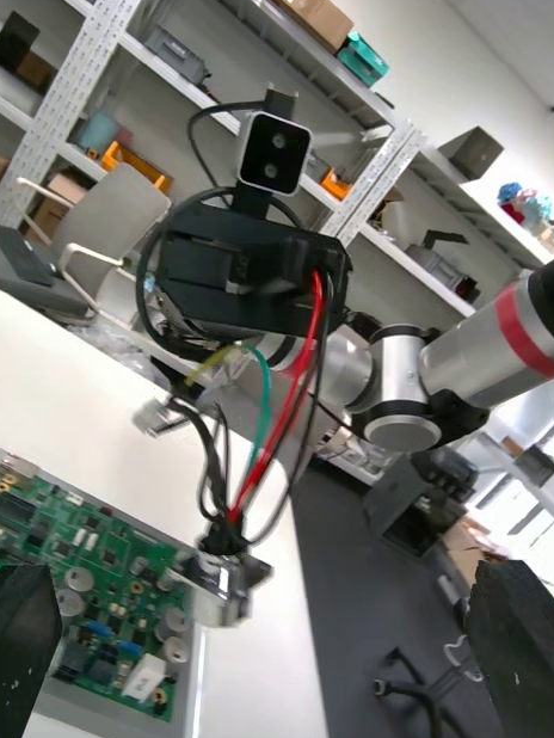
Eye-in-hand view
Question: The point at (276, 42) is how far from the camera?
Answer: 2306 mm.

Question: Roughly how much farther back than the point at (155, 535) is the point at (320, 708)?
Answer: 159 mm.

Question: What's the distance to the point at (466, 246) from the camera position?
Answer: 2873 mm.

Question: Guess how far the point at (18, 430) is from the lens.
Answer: 599 mm.

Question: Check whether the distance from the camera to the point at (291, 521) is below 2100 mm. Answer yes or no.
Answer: Yes.

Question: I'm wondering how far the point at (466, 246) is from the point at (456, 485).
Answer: 1439 mm.

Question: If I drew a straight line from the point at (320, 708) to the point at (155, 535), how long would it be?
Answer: 341 mm.

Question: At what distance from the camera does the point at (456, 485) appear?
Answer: 2591 mm.

